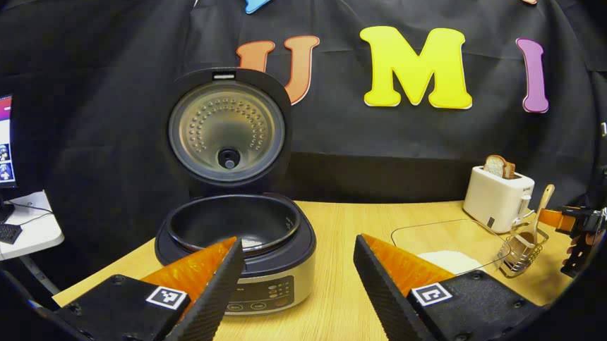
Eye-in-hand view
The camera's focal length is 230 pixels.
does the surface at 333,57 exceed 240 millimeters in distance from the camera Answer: yes
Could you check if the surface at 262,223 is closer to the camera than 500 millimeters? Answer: yes
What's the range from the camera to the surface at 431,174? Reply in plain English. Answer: The image puts the surface at 431,174 at a depth of 587 millimeters.
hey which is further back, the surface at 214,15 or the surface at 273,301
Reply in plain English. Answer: Of the two, the surface at 214,15 and the surface at 273,301, the farther is the surface at 214,15.
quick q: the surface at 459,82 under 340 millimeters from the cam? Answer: no
